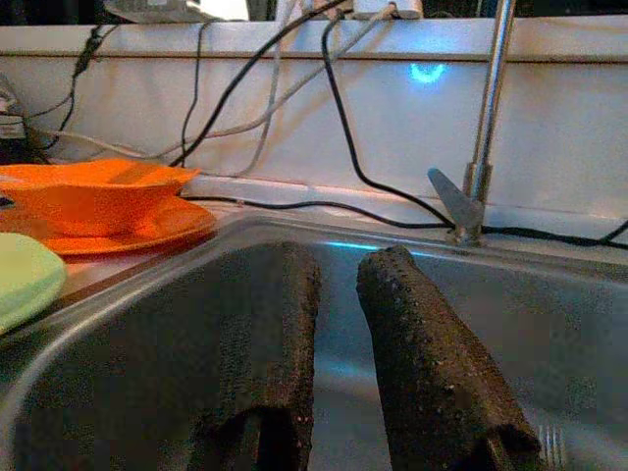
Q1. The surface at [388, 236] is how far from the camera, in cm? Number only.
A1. 43.9

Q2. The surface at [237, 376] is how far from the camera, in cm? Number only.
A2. 6.1

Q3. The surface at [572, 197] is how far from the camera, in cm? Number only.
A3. 44.8

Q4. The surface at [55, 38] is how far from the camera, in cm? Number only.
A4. 59.8

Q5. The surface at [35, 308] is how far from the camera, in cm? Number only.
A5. 20.3

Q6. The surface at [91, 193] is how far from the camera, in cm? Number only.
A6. 33.3

